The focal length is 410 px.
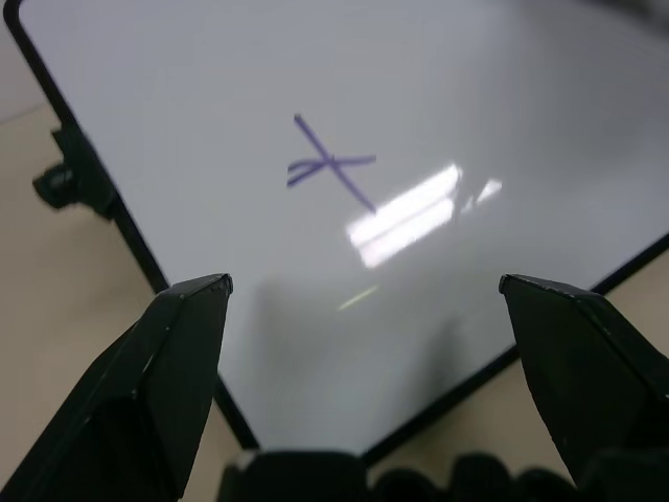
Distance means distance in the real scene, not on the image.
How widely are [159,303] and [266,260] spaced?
0.182 feet

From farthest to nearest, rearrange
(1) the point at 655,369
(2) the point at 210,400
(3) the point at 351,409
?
(3) the point at 351,409, (2) the point at 210,400, (1) the point at 655,369

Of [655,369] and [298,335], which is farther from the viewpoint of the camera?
[298,335]

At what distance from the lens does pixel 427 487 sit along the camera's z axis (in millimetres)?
64

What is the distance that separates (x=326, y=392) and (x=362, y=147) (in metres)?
0.08

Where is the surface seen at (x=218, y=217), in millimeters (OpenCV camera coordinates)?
(-36, -12, 132)

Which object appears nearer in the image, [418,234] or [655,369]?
[655,369]

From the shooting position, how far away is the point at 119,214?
5.14 inches

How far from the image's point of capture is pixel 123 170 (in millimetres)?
134

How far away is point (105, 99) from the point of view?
140 mm

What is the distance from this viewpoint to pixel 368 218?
135 millimetres

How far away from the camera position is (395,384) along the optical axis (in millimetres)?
119

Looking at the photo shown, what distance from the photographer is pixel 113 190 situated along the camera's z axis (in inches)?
5.13

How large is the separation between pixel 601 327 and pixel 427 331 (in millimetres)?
58

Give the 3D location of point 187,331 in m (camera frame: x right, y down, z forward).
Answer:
(-0.026, 0.014, 0.074)

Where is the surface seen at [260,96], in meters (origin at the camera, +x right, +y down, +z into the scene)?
(-0.025, -0.055, 0.143)

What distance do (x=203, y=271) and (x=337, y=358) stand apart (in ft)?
0.16

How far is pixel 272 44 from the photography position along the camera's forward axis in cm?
14.9

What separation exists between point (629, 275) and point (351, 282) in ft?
0.28

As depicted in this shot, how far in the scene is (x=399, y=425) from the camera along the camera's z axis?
0.12 m

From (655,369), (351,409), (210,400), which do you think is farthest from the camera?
(351,409)

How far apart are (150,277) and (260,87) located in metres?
0.07
